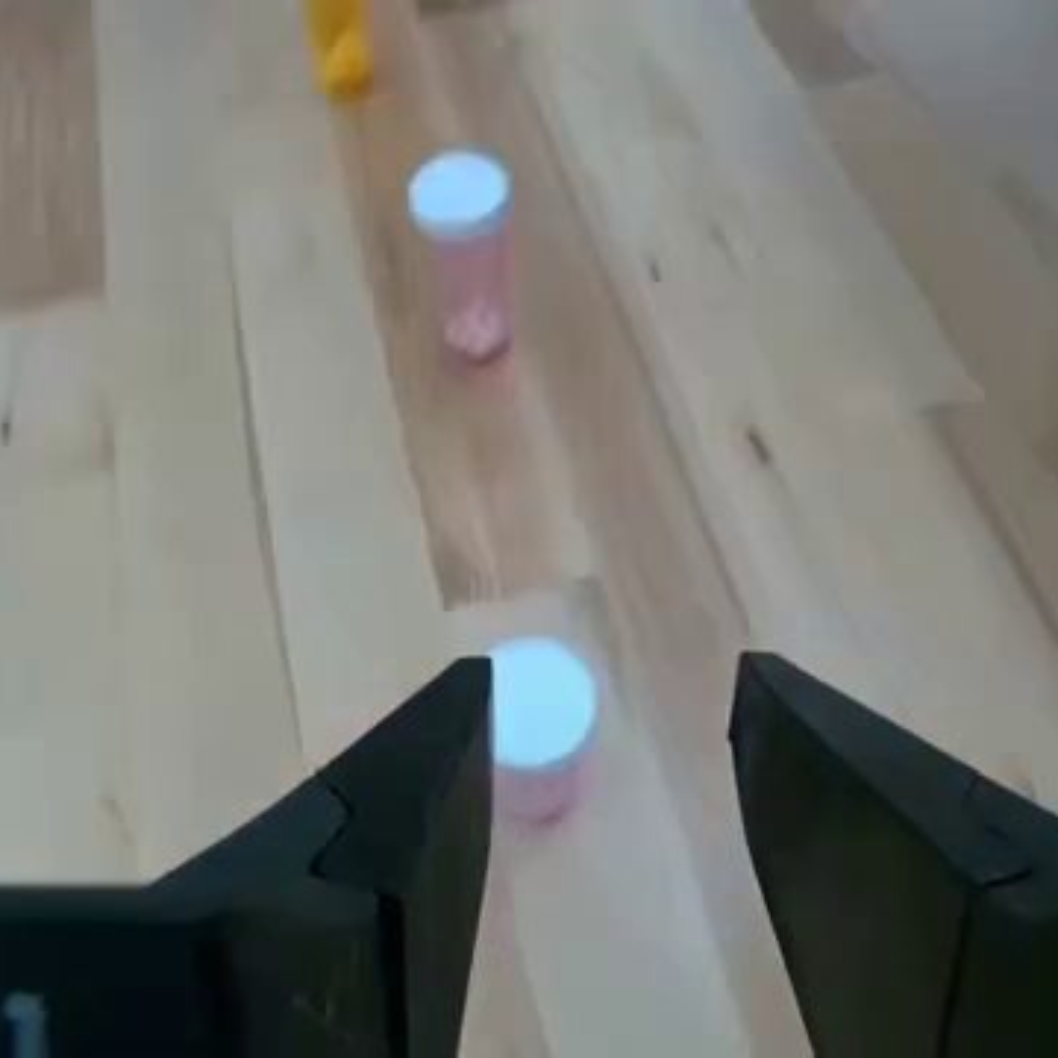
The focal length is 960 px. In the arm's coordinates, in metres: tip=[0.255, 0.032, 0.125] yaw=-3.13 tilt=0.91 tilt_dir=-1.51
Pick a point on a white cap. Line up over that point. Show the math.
White cap: at (539, 721)
Where the gripper would land: (610, 911)
Offset right in the picture: about -0.013 m
Offset up in the picture: about 0.025 m
Picture right, in the arm's axes = (cos(yaw), sin(yaw)) = (cos(-3.13), sin(-3.13)) = (-1.000, -0.012)
Picture up, in the arm's axes = (-sin(yaw), cos(yaw)) = (0.012, -1.000)
Move = offset right * picture right + offset up * picture up = -0.013 * (-1.000, -0.012) + 0.025 * (0.012, -1.000) = (0.013, -0.025) m
New position = tip + move = (0.255, 0.032) + (0.013, -0.025) = (0.268, 0.007) m
Length of the move = sqrt(0.013^2 + (-0.025)^2) = 0.028 m
Lined up before the move (within 0.02 m)? 0.028 >= 0.02, so no
